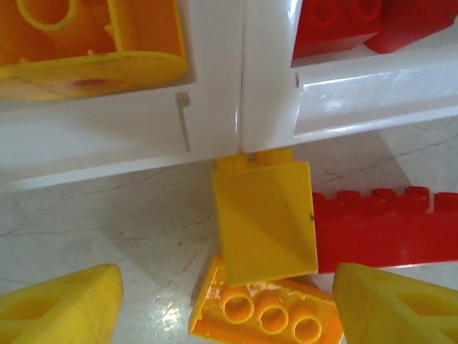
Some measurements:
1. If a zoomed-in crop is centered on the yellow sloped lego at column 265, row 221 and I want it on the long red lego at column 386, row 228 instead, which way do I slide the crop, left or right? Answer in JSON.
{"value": "right"}
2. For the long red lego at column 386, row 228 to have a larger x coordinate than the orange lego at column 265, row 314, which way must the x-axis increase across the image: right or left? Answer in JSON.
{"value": "right"}
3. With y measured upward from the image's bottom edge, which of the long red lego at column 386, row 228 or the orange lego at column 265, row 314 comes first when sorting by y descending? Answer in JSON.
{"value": "the long red lego"}
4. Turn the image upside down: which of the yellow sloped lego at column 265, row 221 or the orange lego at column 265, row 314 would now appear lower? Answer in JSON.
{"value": "the yellow sloped lego"}
